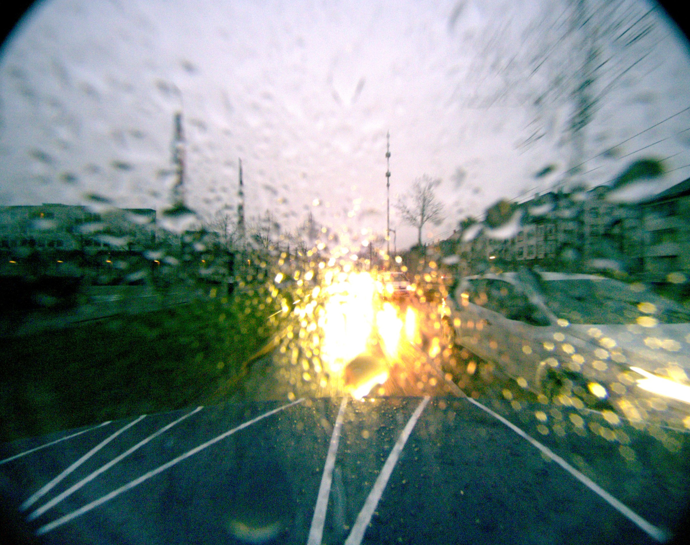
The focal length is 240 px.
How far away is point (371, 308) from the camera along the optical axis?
11.4 metres

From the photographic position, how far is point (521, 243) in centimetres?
5212

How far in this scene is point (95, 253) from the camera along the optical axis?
39.8 meters

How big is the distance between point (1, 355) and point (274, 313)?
6.13 meters

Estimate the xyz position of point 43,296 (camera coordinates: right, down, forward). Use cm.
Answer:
(-1371, 98, 1098)

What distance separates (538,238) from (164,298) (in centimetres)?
5935

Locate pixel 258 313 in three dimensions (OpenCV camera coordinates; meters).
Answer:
(-3.48, 1.53, 9.64)

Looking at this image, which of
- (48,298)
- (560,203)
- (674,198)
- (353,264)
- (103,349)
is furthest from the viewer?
(674,198)

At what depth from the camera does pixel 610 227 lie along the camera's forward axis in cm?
4538

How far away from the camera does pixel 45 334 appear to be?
21.9ft

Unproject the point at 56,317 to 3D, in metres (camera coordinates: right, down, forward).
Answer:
(-10.75, 1.56, 8.97)

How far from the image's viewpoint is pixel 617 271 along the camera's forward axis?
45.1 metres

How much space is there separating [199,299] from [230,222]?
29.2 metres

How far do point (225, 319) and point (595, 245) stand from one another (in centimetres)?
6315

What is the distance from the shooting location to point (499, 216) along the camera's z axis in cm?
5931

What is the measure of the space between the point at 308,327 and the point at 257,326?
60.3 inches

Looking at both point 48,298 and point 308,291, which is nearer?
point 48,298

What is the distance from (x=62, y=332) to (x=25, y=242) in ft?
179

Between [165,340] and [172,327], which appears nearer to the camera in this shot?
[165,340]

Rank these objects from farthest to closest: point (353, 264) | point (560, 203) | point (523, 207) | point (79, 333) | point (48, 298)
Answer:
1. point (523, 207)
2. point (560, 203)
3. point (353, 264)
4. point (48, 298)
5. point (79, 333)

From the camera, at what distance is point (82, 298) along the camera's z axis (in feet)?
37.7

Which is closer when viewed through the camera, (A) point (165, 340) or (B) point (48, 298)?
(A) point (165, 340)

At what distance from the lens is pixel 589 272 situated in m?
45.2
